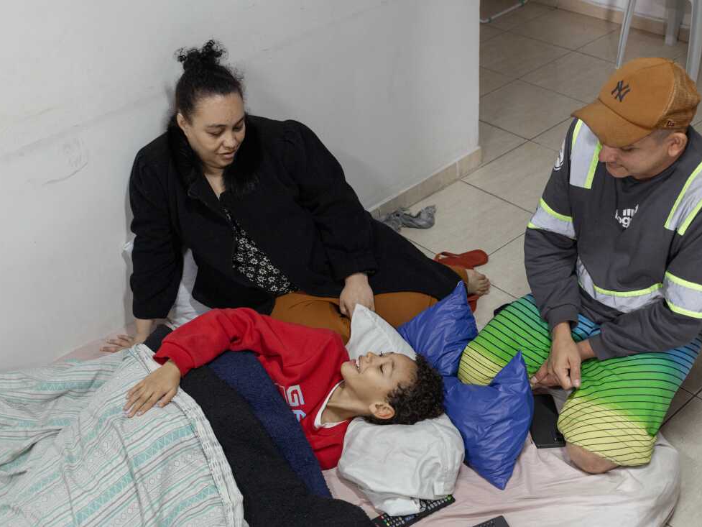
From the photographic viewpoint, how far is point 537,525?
1.85 m

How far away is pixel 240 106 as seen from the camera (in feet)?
6.58

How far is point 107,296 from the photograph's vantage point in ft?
7.99

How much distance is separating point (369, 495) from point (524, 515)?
365mm

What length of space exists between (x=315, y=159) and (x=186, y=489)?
982 millimetres

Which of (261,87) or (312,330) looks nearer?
(312,330)

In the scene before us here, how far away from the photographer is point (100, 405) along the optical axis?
6.20 ft

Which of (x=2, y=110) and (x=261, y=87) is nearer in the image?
(x=2, y=110)

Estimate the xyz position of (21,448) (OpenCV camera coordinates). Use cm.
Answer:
(-81, 45, 196)

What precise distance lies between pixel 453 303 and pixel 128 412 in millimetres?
938

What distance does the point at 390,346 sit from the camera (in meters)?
2.13

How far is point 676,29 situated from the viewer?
3.97m

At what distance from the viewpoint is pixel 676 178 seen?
1.77 m

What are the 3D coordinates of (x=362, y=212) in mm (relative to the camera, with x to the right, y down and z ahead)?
(34, -152, 2385)

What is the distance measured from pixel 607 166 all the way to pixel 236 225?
100cm

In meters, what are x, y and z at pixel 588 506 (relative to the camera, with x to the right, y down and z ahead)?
(0.55, 0.56, 1.86)

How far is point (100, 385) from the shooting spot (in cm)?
216

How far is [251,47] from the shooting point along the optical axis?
7.69 feet

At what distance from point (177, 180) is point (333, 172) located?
1.48 feet

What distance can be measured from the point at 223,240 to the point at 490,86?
2095 mm
